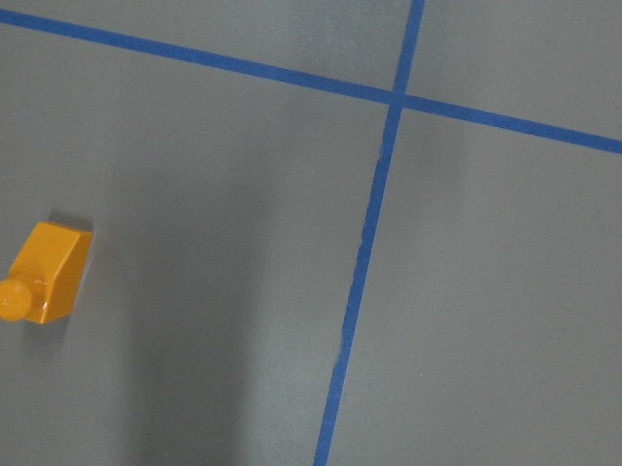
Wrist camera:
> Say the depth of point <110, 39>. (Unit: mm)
about 327 millimetres
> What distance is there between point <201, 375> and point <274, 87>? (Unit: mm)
about 220 millimetres
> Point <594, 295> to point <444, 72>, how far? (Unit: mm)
about 205 millimetres
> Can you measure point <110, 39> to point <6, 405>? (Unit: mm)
about 281 millimetres
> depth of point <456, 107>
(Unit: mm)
about 336 millimetres
